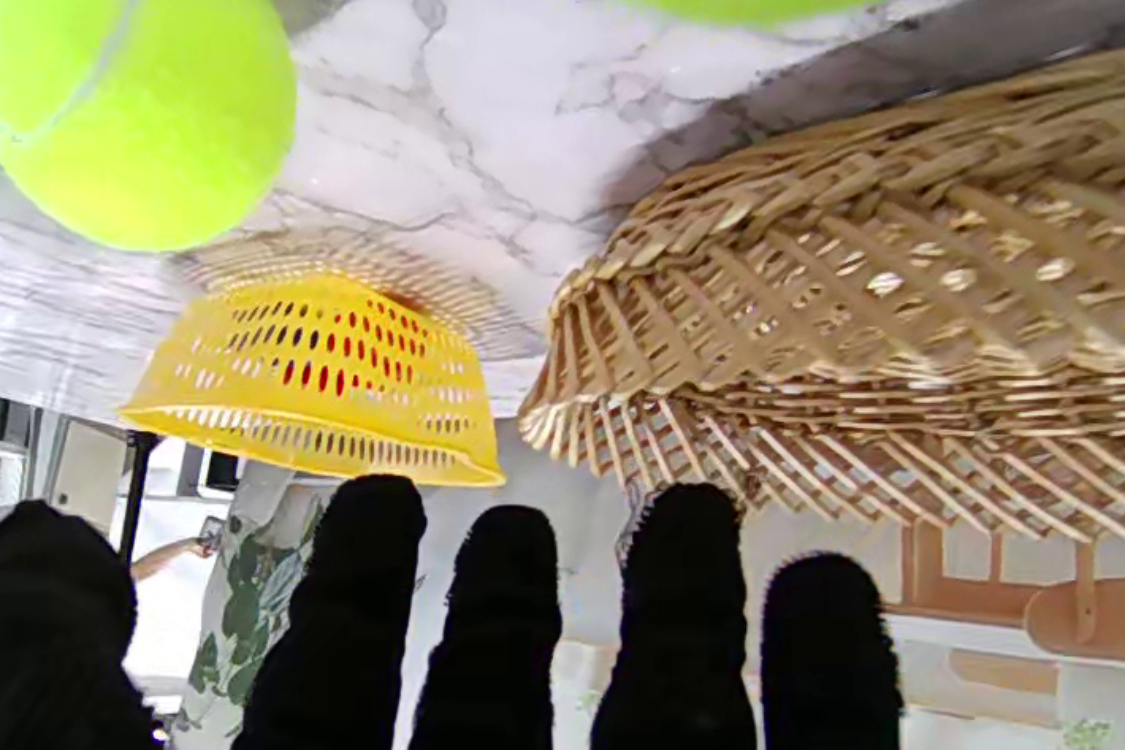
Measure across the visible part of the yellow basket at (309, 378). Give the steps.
True size: about 15.0 cm
Opposite edges: (169, 336), (490, 416)
Size in the image = sqrt((490 - 169)^2 + (416 - 336)^2) = 331 px
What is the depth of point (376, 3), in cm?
19.5
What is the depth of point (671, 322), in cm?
21.0
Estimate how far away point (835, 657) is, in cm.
11.2
